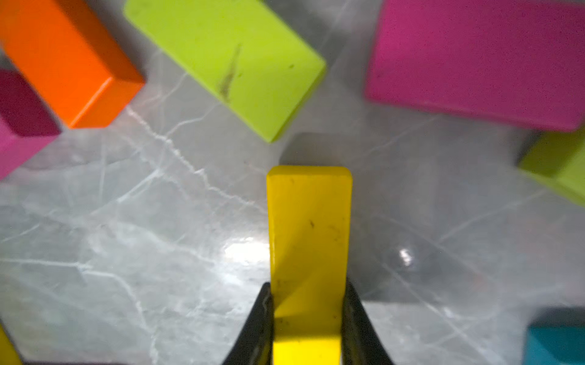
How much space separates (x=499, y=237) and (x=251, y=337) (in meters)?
0.101

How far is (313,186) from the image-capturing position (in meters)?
0.072

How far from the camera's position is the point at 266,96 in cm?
6.7

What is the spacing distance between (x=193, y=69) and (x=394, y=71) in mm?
64

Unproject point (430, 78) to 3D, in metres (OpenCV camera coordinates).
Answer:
(0.039, -0.028, 0.061)

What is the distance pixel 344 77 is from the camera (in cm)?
7.5

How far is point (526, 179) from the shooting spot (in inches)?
2.97

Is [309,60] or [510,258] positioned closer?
[309,60]

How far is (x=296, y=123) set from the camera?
0.265 ft

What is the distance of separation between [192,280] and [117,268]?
4.3 centimetres

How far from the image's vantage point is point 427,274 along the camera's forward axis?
0.294 ft

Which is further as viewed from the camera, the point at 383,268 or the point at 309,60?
the point at 383,268

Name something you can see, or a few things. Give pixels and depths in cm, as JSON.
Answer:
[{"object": "lime block", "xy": [228, 63], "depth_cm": 6.7}, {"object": "yellow block", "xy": [308, 227], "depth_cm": 7.5}]

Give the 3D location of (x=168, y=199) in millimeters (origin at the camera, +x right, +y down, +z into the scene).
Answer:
(-61, 9, 96)

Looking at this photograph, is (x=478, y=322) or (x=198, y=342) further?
(x=198, y=342)

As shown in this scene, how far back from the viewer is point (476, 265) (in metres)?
0.086

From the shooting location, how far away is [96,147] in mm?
94

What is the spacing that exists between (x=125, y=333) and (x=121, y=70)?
138mm
